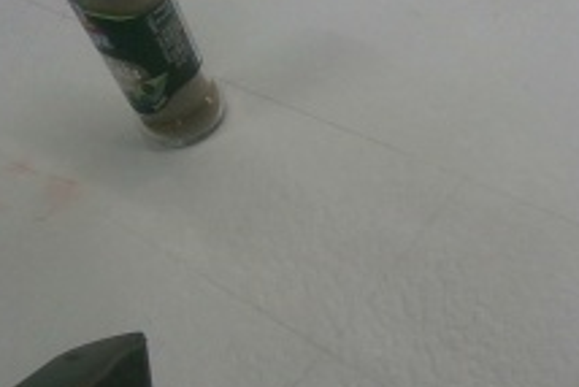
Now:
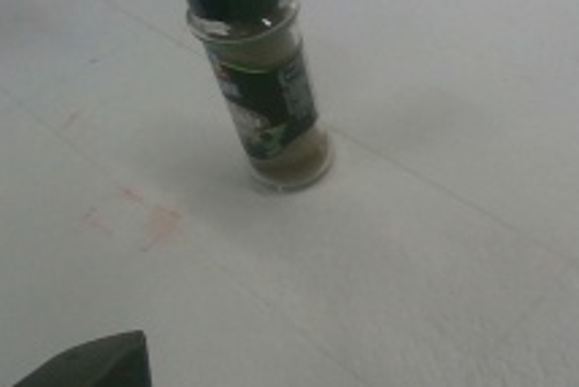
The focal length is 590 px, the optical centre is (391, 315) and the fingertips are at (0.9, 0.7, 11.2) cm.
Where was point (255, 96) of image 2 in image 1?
[128, 45]
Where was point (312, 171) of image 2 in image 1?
[205, 123]
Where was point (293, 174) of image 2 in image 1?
[185, 127]
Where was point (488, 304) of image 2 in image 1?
[385, 227]
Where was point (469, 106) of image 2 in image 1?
[358, 45]
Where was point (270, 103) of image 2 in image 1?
[145, 52]
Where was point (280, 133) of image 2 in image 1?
[162, 84]
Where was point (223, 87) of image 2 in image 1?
[94, 41]
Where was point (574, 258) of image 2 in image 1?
[466, 174]
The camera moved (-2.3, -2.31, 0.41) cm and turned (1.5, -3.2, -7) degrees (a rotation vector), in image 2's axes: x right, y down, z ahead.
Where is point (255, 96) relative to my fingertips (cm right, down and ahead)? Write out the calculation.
Match in image 1: (128, 45)
Lens distortion: small
Without the rotation = (128, 45) rotated by (-1.5, 3.2, 7) degrees = (202, 42)
Parallax in y = 42 - 96 = -54 px
Pixels from centre = 42 - 315 = -273 px
Depth = (focal length * move down - pixels from centre * move ahead) / parallax = (590 * (-2.31) - (-273) * 0.41) / (-54) = (-1362.9 - (-111.93)) / (-54) = -1250.97 / (-54) = 23.2 cm
Right of the camera = (x - centre x) * depth / focal length = (255 - 391) * 23.2 / 590 = -5.3 cm
Down from the camera = (y - centre y) * depth / focal length = (96 - 315) * 23.2 / 590 = -8.6 cm
From the fingertips = (right, down, depth) - fingertips = (-5.3, -8.6, 23.2) - (0.9, 0.7, 11.2) = (-6.2, -9.3, 12.0) cm
Between the fingers? no
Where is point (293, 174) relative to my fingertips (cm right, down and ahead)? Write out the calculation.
Match in image 1: (185, 127)
Lens distortion: small
Without the rotation = (185, 127) rotated by (-1.5, 3.2, 7) degrees = (245, 126)
Parallax in x = 245 - 293 = -48 px
Pixels from centre = 245 - 391 = -146 px
Depth = (focal length * move right - pixels from centre * move ahead) / parallax = (590 * (-2.3) - (-146) * 0.41) / (-48) = (-1357 - (-59.86)) / (-48) = -1297.14 / (-48) = 27.0 cm
Right of the camera = (x - centre x) * depth / focal length = (293 - 391) * 27.0 / 590 = -4.5 cm
Down from the camera = (y - centre y) * depth / focal length = (174 - 315) * 27.0 / 590 = -6.5 cm
From the fingertips = (right, down, depth) - fingertips = (-4.5, -6.5, 27.0) - (0.9, 0.7, 11.2) = (-5.4, -7.2, 15.8) cm
Between the fingers? no
